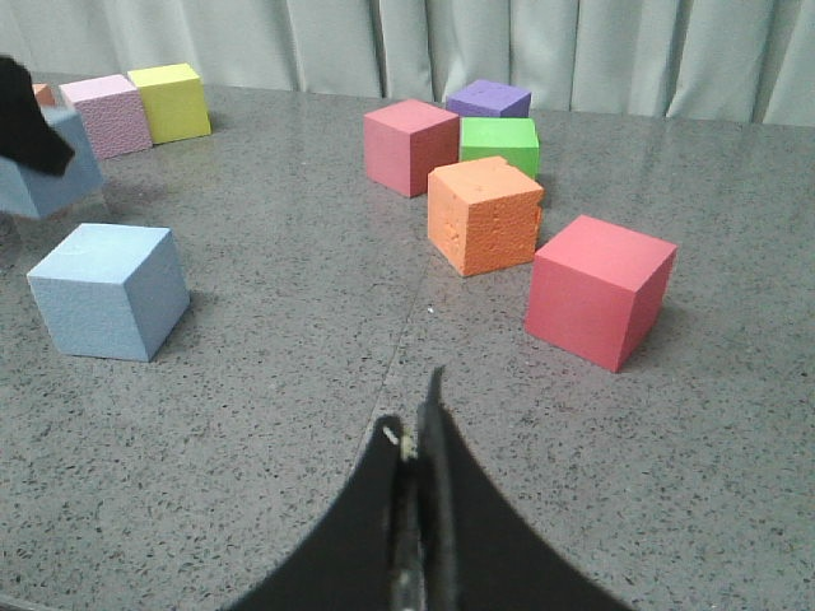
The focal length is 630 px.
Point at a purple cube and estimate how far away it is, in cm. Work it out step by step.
Location: (485, 98)
Endpoints: (447, 98), (530, 99)
Size in pixels = sqrt((530 - 447)^2 + (99 - 98)^2) = 83 px
Physical size: about 7.8 cm
Depth = focal length * physical size / size in pixels = 630 * 7.8 / 83 = 59.2 cm
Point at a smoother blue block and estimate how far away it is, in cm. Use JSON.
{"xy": [108, 289], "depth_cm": 35.2}
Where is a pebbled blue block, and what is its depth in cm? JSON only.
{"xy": [32, 194], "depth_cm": 43.6}
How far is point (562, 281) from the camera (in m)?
0.362
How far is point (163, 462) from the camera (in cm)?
32.2
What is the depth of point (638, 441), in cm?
33.0
